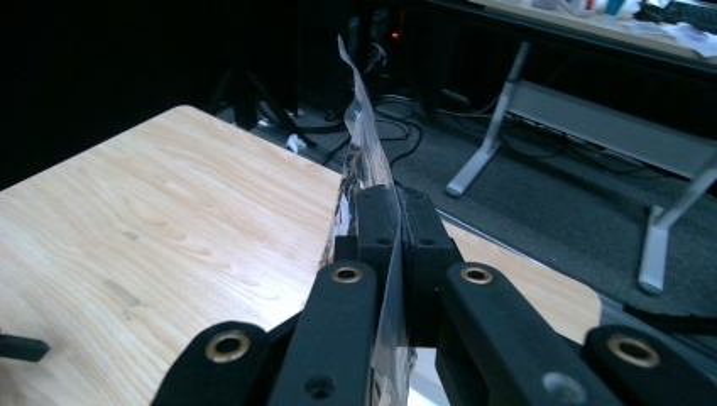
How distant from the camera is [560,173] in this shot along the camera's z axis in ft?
5.41

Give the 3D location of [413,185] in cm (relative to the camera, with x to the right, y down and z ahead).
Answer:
(23.1, -7.2, 153.0)

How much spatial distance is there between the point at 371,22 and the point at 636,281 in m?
1.49

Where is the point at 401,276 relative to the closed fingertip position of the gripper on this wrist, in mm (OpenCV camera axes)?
(1, 11, -27)

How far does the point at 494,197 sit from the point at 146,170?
1.29 meters

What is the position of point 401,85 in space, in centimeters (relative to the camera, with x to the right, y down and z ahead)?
(24.3, -65.0, 203.6)

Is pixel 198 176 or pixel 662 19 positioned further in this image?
pixel 662 19

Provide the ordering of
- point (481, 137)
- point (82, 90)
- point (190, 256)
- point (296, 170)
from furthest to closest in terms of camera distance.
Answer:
point (481, 137) > point (82, 90) > point (296, 170) > point (190, 256)

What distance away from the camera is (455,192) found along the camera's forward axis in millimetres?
1474

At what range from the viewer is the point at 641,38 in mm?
830

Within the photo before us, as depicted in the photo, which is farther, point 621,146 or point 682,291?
point 621,146

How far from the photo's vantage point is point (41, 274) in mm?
445

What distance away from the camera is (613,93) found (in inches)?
52.76

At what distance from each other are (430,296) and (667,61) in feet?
3.38

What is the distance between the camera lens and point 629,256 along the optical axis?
1.33 metres

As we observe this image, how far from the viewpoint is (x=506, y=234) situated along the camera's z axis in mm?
1366

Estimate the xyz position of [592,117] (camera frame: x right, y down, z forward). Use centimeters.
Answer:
(89.0, -32.3, 138.4)

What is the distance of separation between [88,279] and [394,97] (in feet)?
5.93

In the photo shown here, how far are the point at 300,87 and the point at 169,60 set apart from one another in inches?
26.94

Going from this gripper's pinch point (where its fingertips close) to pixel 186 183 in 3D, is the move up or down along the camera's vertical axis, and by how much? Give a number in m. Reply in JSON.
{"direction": "up", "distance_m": 0.036}

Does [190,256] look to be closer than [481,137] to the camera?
Yes

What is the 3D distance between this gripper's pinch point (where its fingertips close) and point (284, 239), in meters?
0.41

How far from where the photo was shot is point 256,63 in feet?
5.12

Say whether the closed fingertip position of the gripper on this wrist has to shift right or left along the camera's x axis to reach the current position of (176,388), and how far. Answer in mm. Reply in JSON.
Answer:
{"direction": "left", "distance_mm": 34}

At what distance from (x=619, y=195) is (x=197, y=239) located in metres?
1.72

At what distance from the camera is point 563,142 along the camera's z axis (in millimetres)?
1826

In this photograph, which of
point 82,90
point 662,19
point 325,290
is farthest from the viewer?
point 82,90
